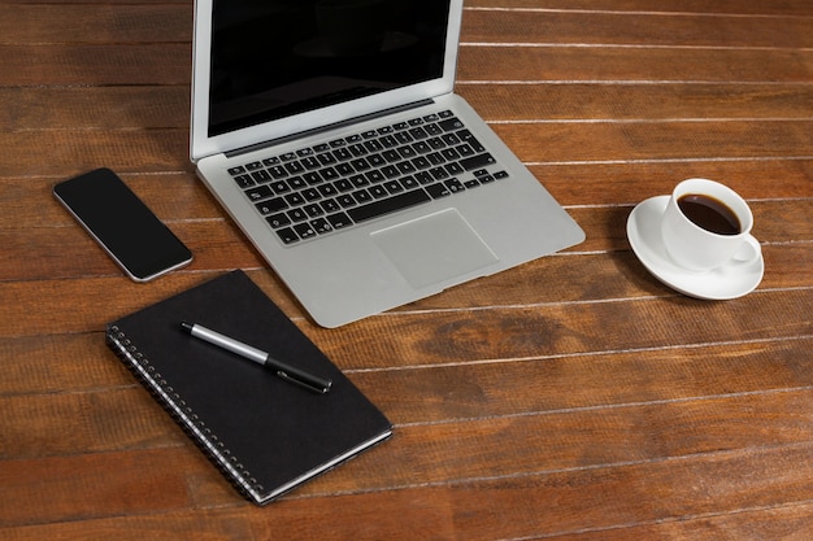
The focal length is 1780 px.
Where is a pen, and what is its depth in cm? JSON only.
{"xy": [259, 357], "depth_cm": 158.0}
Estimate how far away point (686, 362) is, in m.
1.690
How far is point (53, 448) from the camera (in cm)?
151.0
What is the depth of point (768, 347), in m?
1.725
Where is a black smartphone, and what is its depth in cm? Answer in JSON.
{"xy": [122, 225], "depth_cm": 169.3}
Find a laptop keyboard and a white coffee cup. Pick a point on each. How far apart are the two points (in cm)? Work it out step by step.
Laptop keyboard: at (366, 175), depth ≈ 175.8 cm
White coffee cup: at (703, 232), depth ≈ 170.3 cm
Offset across the image ≈ 32.8 cm
Depth offset = 175.8 - 170.3 = 5.5 cm
Straight-line distance = √(offset across the image² + depth offset²) = √(32.8² + 5.5²) = 33.3 cm
